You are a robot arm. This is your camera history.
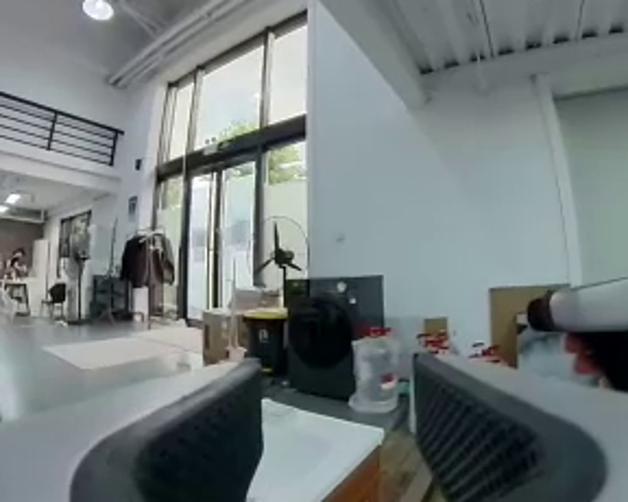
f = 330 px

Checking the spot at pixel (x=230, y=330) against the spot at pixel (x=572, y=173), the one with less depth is the spot at pixel (x=572, y=173).
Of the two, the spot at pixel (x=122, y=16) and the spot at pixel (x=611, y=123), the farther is the spot at pixel (x=122, y=16).
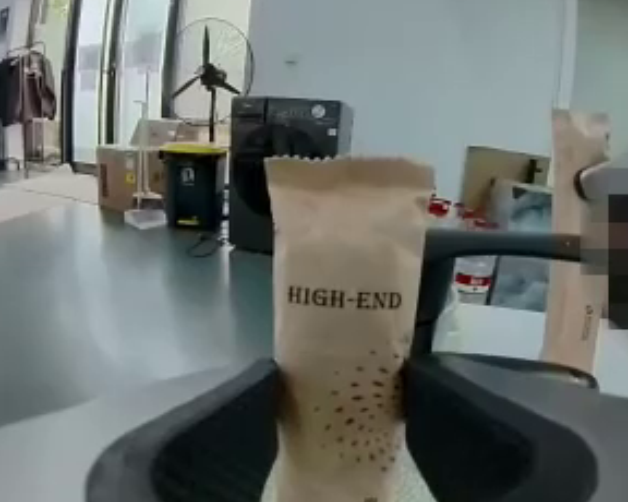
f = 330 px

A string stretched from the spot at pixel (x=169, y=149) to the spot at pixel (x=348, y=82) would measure 127 centimetres.
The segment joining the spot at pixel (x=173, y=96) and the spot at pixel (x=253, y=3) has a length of 97 centimetres.
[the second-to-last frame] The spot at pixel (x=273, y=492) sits 58 centimetres from the camera.
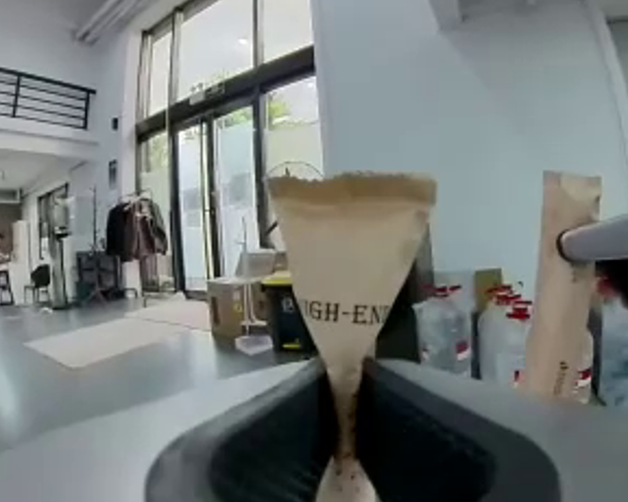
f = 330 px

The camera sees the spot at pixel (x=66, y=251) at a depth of 465 centimetres.
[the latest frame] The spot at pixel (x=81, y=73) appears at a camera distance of 464 centimetres.
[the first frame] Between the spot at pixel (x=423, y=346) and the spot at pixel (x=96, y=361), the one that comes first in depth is the spot at pixel (x=423, y=346).
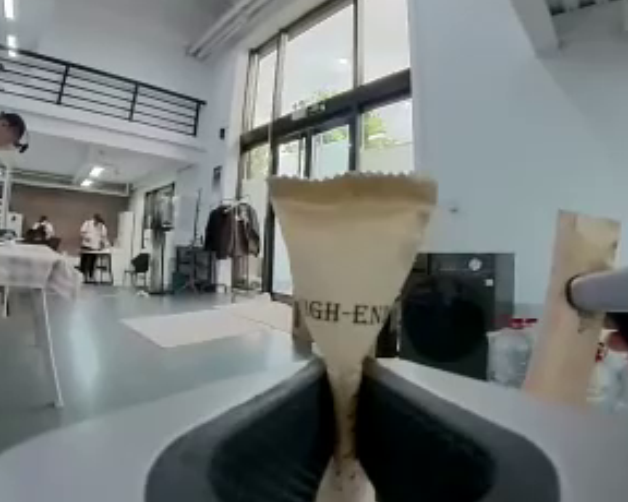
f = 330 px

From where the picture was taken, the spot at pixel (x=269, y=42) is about 495 centimetres away.
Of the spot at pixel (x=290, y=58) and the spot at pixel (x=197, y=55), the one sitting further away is the spot at pixel (x=197, y=55).
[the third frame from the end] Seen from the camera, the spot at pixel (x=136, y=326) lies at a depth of 108 centimetres.
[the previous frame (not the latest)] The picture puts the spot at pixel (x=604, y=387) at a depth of 136 centimetres.
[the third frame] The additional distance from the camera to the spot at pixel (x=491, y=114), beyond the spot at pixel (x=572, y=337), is 179 centimetres.
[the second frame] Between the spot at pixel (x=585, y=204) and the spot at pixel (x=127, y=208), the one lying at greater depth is the spot at pixel (x=127, y=208).
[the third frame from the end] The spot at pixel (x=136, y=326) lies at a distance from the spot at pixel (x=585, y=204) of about 123 centimetres.
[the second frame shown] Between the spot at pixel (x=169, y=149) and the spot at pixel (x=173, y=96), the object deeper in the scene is the spot at pixel (x=173, y=96).
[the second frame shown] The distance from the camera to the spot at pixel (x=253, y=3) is 203 centimetres.
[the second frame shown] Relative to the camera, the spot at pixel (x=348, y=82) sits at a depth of 208 centimetres.
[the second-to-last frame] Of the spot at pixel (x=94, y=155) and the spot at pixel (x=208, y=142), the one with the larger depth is the spot at pixel (x=94, y=155).
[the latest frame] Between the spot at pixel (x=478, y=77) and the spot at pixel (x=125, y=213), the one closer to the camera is the spot at pixel (x=478, y=77).
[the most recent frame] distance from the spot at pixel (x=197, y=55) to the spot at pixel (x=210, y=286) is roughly 450 centimetres
